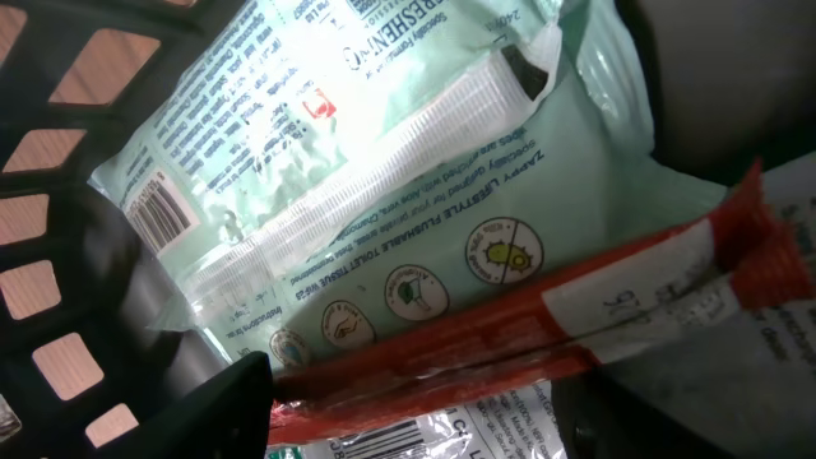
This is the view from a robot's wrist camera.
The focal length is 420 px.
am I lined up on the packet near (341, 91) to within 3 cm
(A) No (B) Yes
A
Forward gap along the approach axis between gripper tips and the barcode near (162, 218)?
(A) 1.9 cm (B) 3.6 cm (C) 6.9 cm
A
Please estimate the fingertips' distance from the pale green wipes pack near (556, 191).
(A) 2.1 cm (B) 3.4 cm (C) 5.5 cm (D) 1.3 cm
C
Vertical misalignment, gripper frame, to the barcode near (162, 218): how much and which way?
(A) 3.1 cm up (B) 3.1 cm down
A
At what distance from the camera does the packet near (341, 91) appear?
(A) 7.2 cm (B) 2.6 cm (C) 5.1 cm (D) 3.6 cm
A
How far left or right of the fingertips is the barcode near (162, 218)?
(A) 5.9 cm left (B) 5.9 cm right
A
